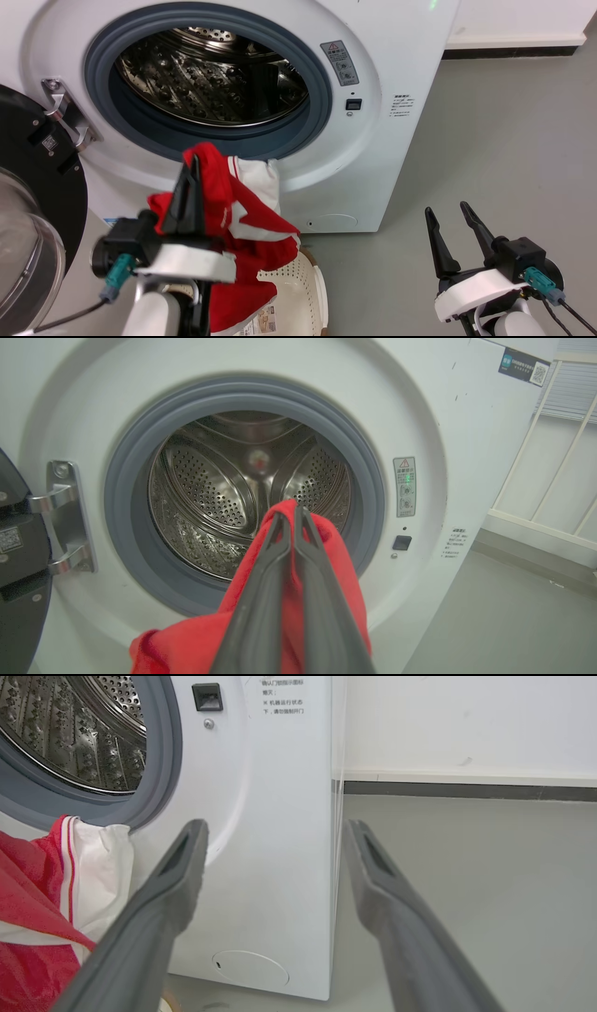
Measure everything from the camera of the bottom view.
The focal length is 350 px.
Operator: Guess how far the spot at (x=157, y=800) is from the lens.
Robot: 34.1 centimetres or so.
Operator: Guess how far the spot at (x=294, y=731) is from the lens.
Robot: 25.1 centimetres or so.
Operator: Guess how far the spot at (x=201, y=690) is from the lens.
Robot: 25.7 centimetres or so.
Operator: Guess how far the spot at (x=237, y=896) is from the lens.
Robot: 40.0 centimetres or so.
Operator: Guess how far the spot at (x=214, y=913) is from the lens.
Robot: 42.9 centimetres or so.
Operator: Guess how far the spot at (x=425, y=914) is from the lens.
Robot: 7.9 centimetres or so.
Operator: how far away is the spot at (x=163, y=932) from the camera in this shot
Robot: Depth: 7.8 centimetres.
